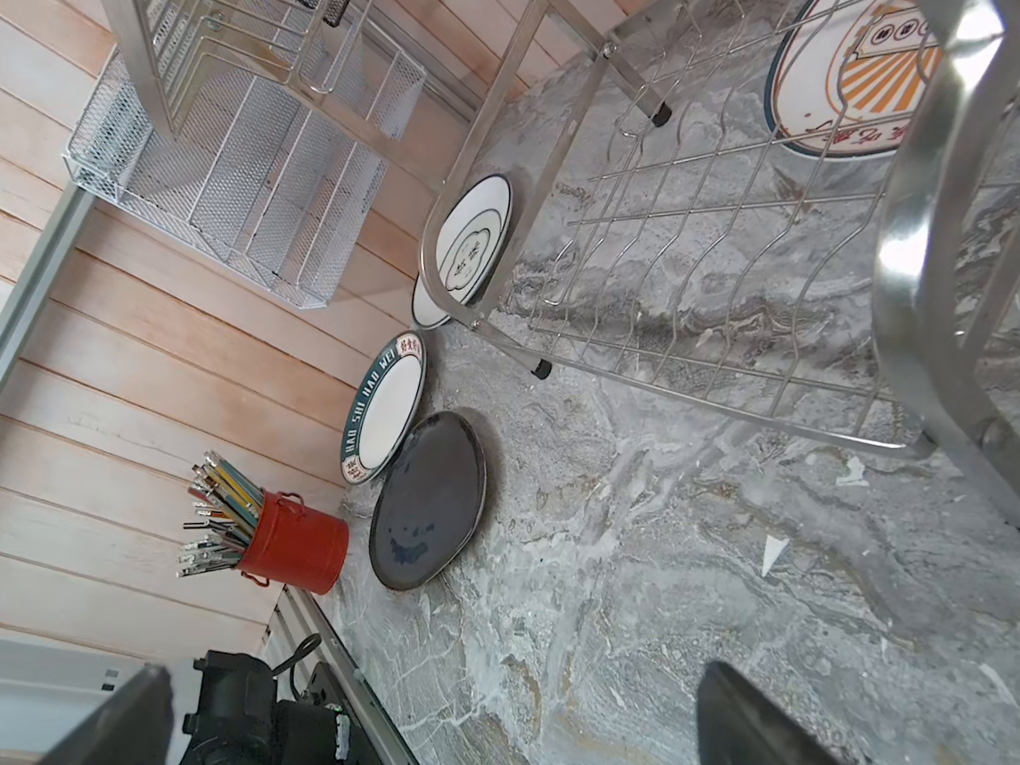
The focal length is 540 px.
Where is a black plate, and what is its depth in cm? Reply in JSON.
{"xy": [429, 507], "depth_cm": 52.1}
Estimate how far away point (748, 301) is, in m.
0.325
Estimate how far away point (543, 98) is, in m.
0.700
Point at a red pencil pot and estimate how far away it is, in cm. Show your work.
Pixel: (295, 551)
Opposite edges: (256, 529), (344, 560)
Apparent size = sqrt((344 - 256)^2 + (560 - 529)^2) = 93 px
True size ≈ 11.1 cm
Distance = focal length * true size / apparent size = 540 * 11.1 / 93 = 64.5 cm
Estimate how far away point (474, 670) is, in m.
0.396
